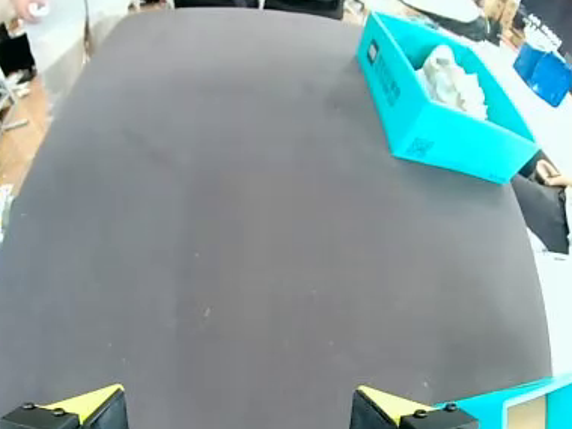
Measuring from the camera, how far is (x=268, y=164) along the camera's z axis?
1.596 feet

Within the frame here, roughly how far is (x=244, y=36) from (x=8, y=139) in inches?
68.89

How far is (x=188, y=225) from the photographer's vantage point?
16.21 inches

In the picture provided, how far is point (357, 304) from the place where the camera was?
393mm

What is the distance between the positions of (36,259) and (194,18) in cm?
74.4

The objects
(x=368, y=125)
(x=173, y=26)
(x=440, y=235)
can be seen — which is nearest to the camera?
(x=440, y=235)

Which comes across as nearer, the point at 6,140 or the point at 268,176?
the point at 268,176

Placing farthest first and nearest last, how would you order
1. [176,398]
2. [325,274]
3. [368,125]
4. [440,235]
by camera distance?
[368,125] > [440,235] > [325,274] > [176,398]

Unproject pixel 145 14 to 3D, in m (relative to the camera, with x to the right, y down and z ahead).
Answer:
(-0.385, -0.637, 0.758)

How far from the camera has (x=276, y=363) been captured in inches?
13.31

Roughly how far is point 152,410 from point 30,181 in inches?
16.78

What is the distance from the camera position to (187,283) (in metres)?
0.370

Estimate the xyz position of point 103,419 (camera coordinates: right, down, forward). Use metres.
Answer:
(-0.055, 0.060, 0.069)

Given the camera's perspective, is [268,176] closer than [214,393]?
No

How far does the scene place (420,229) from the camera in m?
0.476

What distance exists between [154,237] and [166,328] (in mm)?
126

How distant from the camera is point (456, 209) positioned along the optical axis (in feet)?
1.695

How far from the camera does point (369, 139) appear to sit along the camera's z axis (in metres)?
0.560

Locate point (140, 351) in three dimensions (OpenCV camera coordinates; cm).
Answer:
(-16.9, 15.7, 31.6)

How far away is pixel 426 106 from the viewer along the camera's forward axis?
0.439 m

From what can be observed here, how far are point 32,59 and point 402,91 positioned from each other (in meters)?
2.738

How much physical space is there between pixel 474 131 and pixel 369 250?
29.6cm

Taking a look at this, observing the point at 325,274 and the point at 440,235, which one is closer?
the point at 325,274
